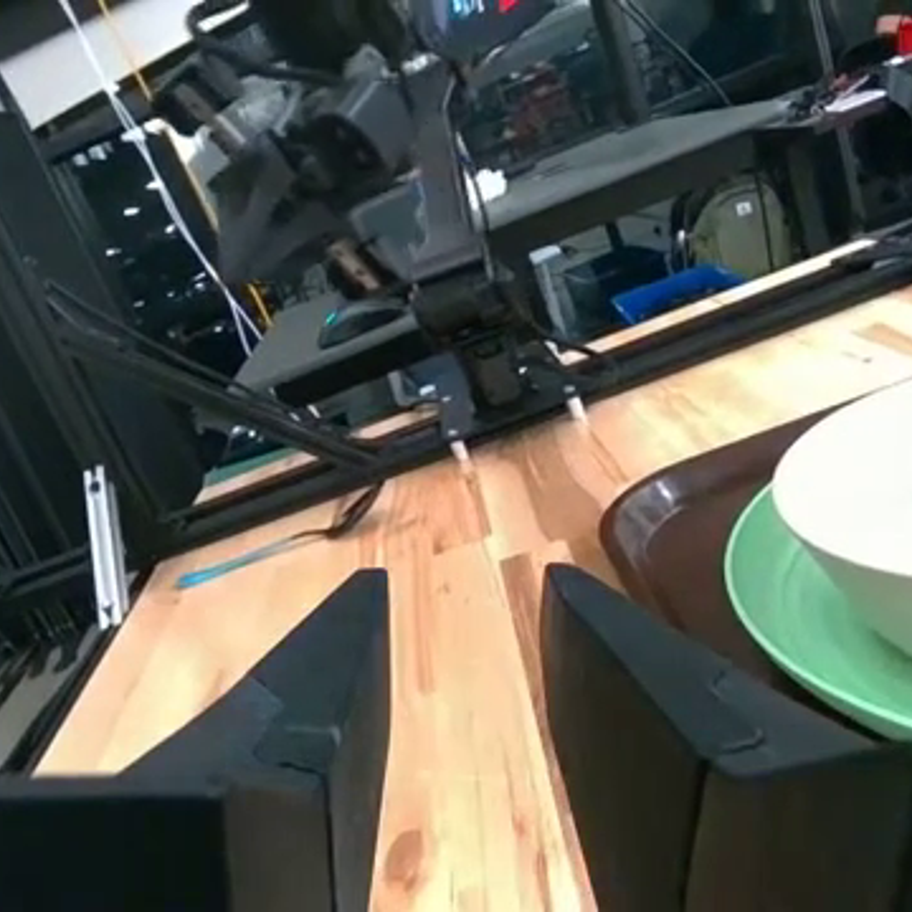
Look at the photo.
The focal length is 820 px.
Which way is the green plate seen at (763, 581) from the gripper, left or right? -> right
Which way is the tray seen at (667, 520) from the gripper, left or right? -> right
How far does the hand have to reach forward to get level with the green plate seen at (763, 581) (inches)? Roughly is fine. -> roughly 9 in
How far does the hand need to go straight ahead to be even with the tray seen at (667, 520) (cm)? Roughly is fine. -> roughly 35 cm
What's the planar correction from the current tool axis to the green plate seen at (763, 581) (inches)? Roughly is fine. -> right: 6 in, down: 5 in
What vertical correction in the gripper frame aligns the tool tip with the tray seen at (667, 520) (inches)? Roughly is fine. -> down: 6 in
